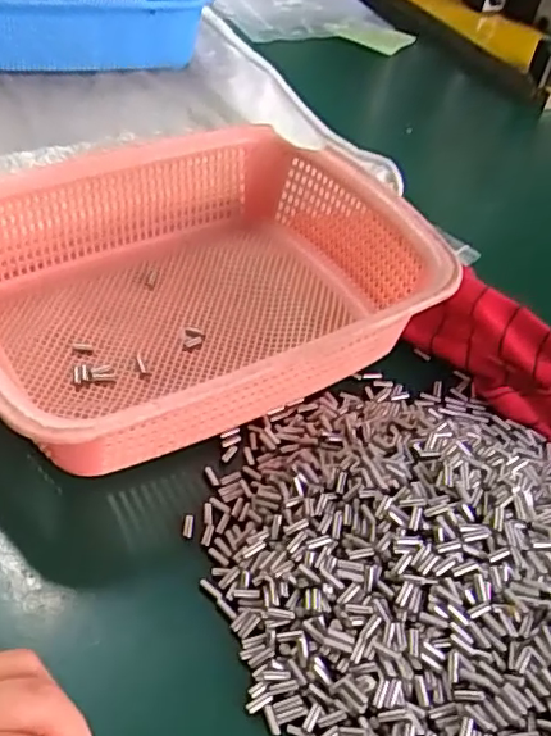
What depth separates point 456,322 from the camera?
0.508 m

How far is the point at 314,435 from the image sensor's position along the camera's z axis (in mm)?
428

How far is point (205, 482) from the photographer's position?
1.313ft

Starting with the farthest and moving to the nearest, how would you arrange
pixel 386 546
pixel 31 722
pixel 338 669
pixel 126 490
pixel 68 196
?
1. pixel 68 196
2. pixel 126 490
3. pixel 386 546
4. pixel 338 669
5. pixel 31 722

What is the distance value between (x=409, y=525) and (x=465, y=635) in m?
0.059

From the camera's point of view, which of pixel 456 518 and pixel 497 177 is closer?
pixel 456 518

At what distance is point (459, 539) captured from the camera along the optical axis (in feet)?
1.202

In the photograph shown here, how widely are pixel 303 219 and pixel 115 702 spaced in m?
0.370

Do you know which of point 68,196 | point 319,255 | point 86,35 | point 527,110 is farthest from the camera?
point 527,110

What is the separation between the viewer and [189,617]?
1.143 ft

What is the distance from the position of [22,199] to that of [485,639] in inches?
14.60

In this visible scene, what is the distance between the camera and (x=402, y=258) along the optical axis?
0.484 metres

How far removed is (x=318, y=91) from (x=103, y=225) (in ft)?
1.802

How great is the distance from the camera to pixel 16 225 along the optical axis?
467 millimetres

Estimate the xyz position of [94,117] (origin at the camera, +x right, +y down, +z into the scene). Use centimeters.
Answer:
(-17.5, -24.0, 70.3)

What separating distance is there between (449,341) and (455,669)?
0.230m

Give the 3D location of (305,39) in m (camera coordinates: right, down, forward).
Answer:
(0.035, -0.392, 0.896)

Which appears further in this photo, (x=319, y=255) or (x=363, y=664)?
(x=319, y=255)

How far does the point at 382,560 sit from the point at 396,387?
146 millimetres

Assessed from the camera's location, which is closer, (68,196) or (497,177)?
(68,196)

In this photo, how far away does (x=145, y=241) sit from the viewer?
535 mm

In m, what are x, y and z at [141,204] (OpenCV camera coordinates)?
(-0.095, -0.116, 0.518)

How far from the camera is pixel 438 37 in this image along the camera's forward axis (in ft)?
3.039
